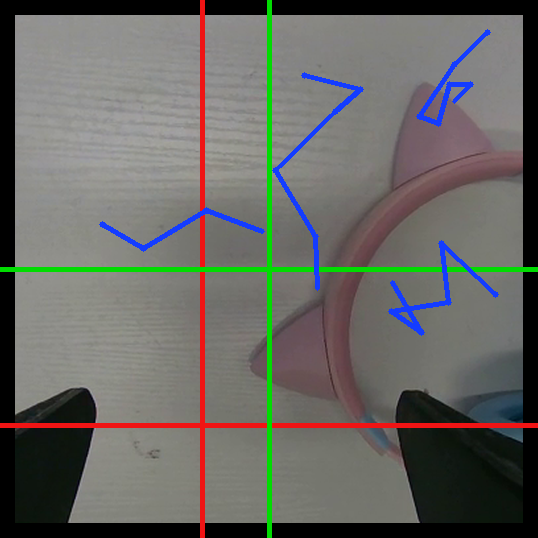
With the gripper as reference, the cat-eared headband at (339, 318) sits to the right.
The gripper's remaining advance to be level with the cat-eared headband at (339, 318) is 98 millimetres.
